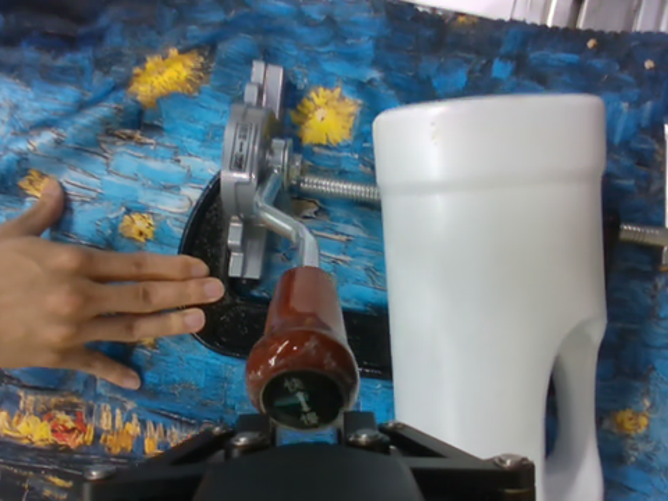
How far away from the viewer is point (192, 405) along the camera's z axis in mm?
446

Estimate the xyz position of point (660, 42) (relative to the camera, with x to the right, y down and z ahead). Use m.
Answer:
(0.226, -0.144, 0.441)

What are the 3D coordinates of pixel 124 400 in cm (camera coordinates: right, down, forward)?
(-14.9, 10.7, 44.7)

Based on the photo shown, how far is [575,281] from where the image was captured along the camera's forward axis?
0.34 metres

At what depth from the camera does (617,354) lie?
442 millimetres

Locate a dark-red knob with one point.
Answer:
(302, 327)

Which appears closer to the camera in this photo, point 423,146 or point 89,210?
point 423,146

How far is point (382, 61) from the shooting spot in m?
0.45

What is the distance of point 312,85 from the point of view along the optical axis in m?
0.46

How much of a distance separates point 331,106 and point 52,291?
0.742ft

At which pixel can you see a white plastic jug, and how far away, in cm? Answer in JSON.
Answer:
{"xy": [497, 279], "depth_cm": 33.1}

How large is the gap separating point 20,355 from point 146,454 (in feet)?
0.39

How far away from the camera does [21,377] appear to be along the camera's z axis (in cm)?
44.8

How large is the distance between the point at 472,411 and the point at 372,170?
0.19 metres

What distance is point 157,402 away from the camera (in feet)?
1.47

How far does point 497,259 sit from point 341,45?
0.21m

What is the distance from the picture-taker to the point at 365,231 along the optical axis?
1.472 ft

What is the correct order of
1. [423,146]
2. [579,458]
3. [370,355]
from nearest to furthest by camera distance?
[423,146], [579,458], [370,355]
